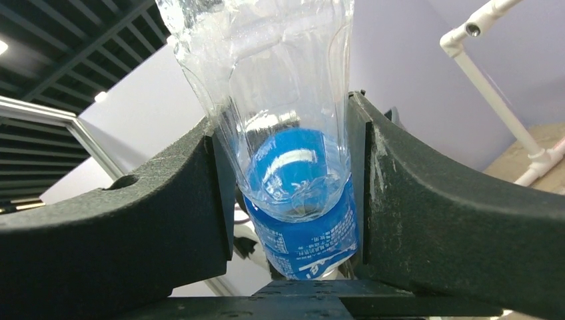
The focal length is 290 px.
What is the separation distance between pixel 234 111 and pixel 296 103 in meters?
0.02

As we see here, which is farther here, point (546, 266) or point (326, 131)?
point (326, 131)

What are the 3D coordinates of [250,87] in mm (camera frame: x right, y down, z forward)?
(-14, -28, 106)

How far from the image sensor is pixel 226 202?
0.11 m

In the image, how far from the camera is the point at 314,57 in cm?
10.4

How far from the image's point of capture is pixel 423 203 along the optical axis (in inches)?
2.64

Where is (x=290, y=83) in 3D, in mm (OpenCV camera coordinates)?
(1, -29, 105)

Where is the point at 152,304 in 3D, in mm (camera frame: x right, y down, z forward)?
(-36, 37, 75)

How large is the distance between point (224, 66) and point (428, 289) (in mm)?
94

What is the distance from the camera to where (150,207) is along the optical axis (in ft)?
0.24

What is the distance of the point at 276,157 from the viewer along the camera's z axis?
11.5cm

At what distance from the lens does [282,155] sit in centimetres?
11.4

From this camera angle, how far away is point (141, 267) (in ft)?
0.23

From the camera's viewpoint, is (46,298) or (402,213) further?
(402,213)

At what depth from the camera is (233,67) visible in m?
0.10

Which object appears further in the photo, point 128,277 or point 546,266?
point 128,277

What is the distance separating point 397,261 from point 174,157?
76 millimetres

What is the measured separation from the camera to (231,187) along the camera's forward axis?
0.393 feet

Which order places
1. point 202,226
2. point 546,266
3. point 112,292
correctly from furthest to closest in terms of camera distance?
point 202,226, point 112,292, point 546,266

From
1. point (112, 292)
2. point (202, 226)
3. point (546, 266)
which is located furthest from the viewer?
point (202, 226)

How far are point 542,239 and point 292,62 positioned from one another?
85 millimetres

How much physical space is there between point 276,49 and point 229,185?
55mm
